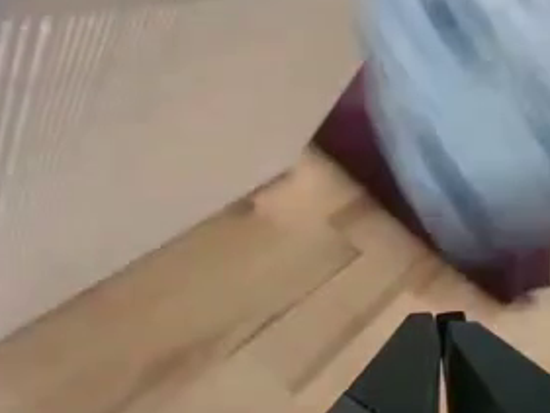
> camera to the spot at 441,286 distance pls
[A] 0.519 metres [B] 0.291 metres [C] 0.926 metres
A
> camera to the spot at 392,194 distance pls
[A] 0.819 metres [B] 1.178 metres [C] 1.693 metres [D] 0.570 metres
D
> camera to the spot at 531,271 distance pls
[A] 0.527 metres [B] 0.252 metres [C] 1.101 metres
A
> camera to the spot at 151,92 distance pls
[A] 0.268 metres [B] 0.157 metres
A
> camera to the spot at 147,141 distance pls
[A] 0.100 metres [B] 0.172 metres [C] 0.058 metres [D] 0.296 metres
D
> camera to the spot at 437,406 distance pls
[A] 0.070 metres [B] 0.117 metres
A
